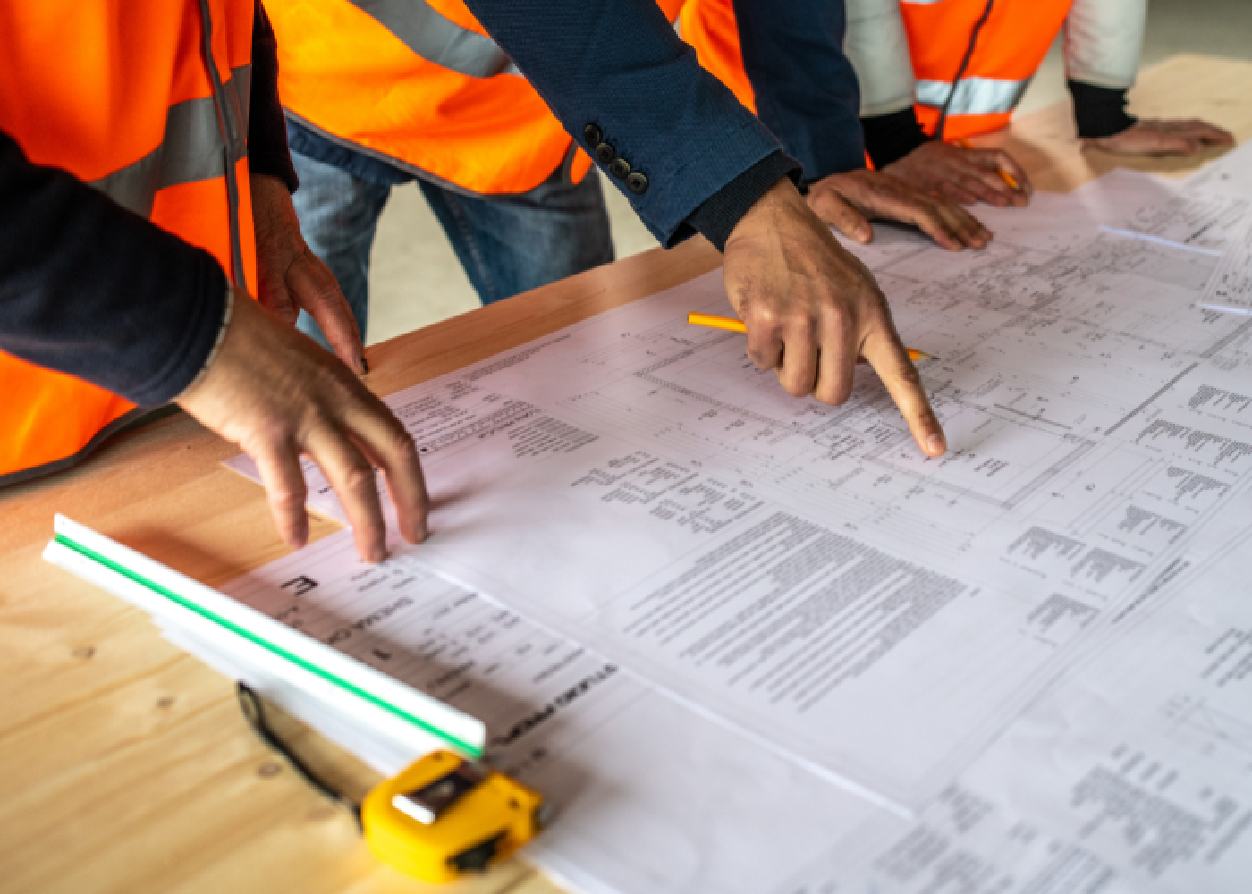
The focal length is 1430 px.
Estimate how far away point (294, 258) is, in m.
1.04
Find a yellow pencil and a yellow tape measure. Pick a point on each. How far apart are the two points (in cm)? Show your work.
Yellow pencil: pixel (743, 329), depth: about 104.1 cm
Yellow tape measure: pixel (449, 818), depth: about 62.7 cm
Difference across the image: about 29.6 cm
Depth difference = 104.1 - 62.7 = 41.4 cm
Total distance = sqrt(difference across the image^2 + depth difference^2) = sqrt(29.6^2 + 41.4^2) = 50.9 cm
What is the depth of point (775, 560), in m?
0.77
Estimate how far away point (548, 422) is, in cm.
91.5
